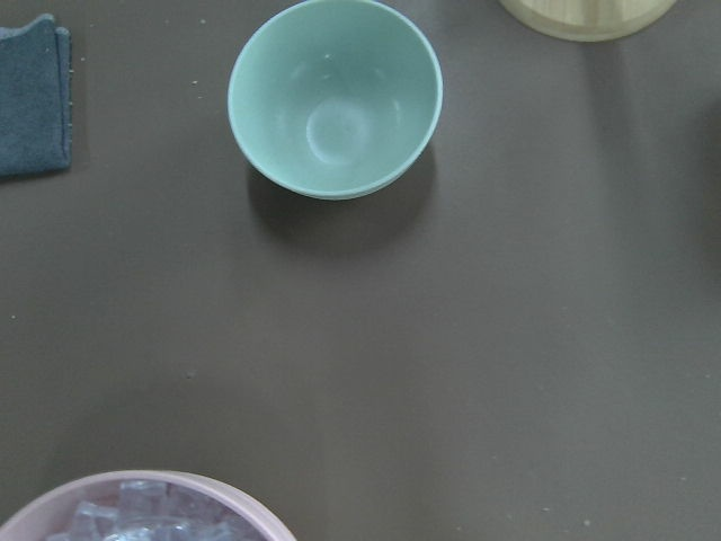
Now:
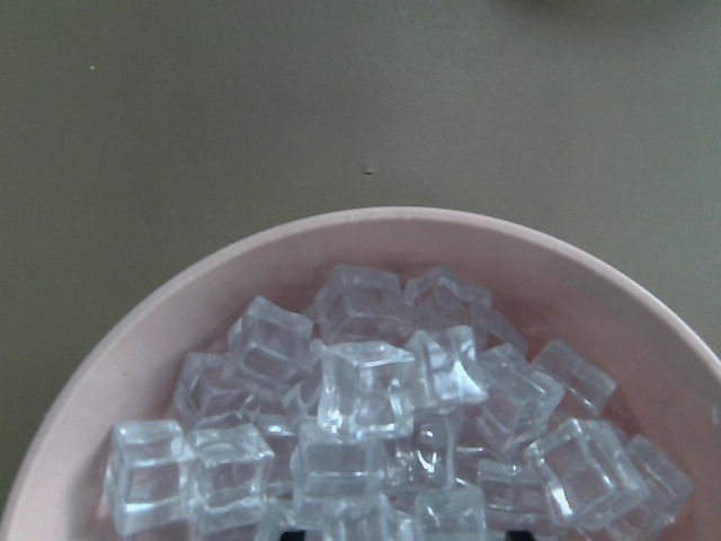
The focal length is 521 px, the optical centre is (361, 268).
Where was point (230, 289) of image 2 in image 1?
[46, 512]
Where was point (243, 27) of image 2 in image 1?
[106, 280]
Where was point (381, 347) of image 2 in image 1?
[141, 533]
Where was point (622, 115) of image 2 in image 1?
[356, 322]
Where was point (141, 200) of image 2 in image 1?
[45, 406]
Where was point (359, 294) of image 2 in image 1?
[128, 502]
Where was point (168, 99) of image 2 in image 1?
[60, 335]
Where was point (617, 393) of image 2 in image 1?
out of view
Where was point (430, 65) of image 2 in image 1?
[228, 297]
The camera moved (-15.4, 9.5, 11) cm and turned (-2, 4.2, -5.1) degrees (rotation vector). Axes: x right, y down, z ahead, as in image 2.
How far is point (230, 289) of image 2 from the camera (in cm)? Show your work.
Same point in image 1: (46, 512)
Lens distortion: small
Corrected for the turn = (46, 512) rotated by (2, -4.2, 5.1) degrees = (-24, 470)
Shift in x = -24 - 230 = -254 px
Pixels from centre = -24 - 361 = -385 px
Depth = (focal length * move right - pixels from centre * move ahead) / shift = (521 * (-15.4) - (-385) * 11) / (-254) = (-8023.4 - (-4235)) / (-254) = -3788.4 / (-254) = 14.9 cm
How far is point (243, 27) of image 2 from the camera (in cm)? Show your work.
Same point in image 1: (106, 280)
Lens distortion: small
Corrected for the turn = (106, 280) rotated by (2, -4.2, 5.1) degrees = (57, 237)
Shift in y = 237 - 27 = 210 px
Pixels from centre = 237 - 268 = -31 px
Depth = (focal length * move down - pixels from centre * move ahead) / shift = (521 * 9.5 - (-31) * 11) / 210 = (4949.5 - (-341)) / 210 = 5290.5 / 210 = 25.2 cm
